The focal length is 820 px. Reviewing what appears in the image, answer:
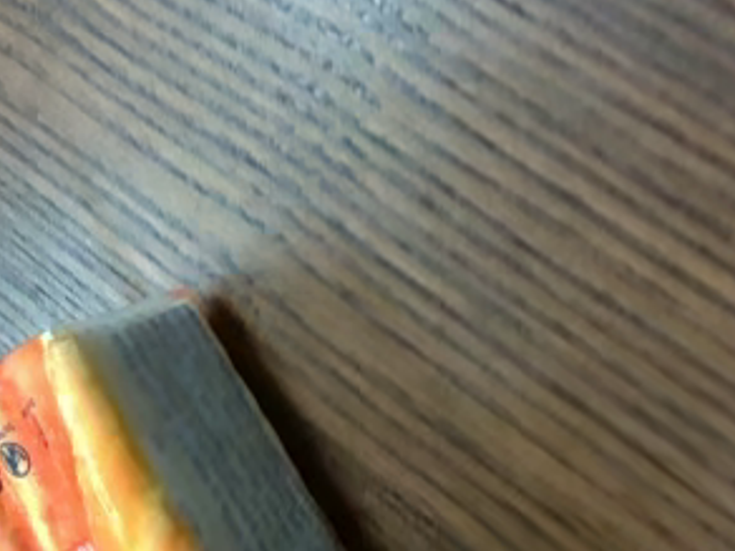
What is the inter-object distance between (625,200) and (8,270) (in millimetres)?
84

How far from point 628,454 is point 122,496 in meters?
0.052

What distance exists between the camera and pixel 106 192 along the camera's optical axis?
0.107m

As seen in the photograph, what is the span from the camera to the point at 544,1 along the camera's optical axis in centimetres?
8.4

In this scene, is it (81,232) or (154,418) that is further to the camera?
(81,232)

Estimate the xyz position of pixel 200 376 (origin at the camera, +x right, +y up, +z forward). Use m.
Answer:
(-0.019, -0.012, 0.092)

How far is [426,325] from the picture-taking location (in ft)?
0.305

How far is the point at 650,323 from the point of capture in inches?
3.31

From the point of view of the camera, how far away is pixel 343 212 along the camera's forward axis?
0.095 meters

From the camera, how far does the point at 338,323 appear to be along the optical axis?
0.097 meters

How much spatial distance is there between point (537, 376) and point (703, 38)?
36mm

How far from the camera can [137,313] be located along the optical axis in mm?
91

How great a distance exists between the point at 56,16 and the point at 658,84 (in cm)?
7.4

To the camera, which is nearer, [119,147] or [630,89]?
[630,89]

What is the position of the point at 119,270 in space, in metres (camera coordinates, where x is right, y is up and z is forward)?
(-0.034, 0.001, 0.108)

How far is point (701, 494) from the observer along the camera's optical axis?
0.085 metres

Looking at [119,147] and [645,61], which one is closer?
[645,61]

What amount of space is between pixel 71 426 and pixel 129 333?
0.012m

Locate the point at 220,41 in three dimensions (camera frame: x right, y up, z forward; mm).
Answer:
(-18, 28, 97)

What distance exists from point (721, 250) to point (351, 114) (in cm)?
4.0

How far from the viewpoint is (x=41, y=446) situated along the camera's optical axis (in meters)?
0.083
